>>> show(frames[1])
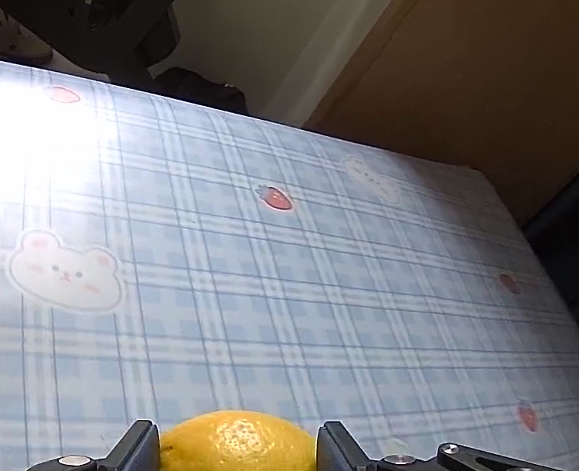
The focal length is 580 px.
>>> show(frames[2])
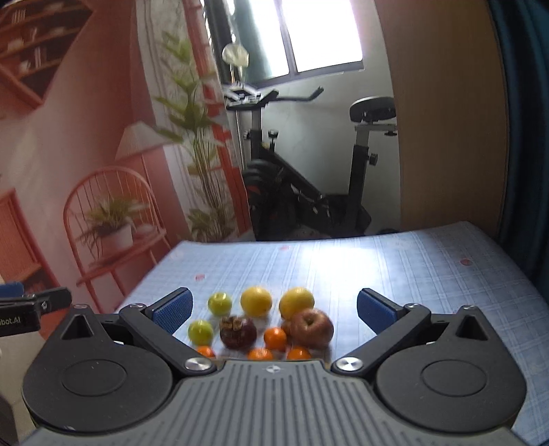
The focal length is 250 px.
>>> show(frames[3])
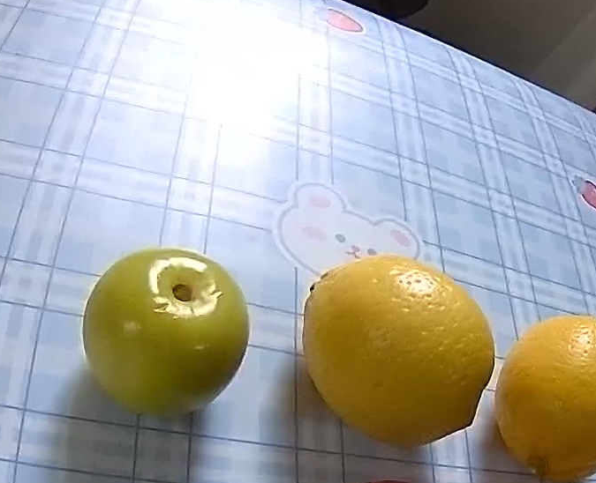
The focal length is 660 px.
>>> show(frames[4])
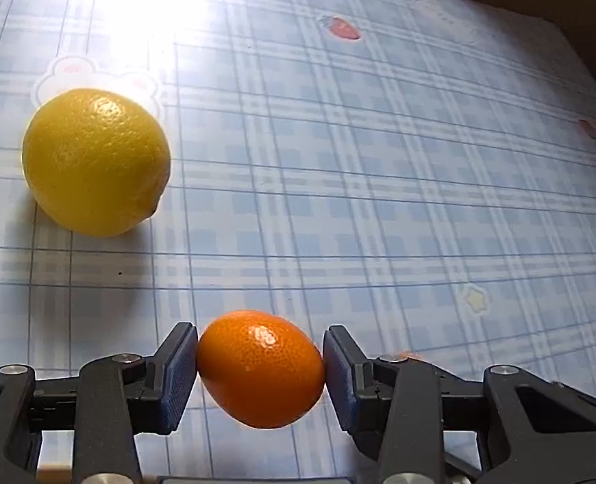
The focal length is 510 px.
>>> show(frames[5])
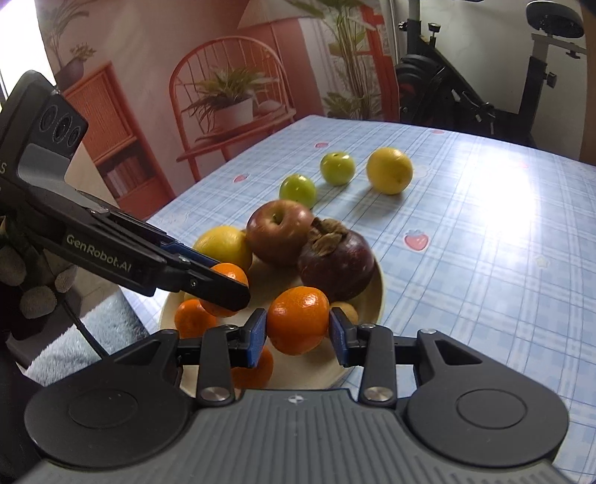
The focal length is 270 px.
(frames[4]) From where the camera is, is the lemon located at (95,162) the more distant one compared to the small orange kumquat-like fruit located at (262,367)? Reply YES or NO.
YES
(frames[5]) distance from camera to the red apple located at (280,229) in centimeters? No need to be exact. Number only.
23
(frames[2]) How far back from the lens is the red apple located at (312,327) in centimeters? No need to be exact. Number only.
35
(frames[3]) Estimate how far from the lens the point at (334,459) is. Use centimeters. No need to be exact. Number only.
20
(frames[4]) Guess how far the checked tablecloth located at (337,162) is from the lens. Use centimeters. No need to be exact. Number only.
28
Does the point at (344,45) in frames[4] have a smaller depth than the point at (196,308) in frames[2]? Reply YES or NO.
YES
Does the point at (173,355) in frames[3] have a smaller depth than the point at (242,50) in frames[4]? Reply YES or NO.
YES
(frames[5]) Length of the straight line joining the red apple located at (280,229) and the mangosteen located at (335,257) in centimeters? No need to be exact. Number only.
6
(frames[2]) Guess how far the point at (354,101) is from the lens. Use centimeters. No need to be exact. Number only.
118
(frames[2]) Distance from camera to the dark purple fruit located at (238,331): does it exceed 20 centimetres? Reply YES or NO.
YES
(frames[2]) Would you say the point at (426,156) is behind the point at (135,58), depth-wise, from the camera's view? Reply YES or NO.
NO
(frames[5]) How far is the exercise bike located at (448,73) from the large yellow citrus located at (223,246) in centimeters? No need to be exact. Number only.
114
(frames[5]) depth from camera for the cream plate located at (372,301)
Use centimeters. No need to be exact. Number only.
19
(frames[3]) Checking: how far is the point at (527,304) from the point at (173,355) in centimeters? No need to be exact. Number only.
18
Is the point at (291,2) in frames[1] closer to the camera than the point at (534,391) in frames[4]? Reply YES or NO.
NO
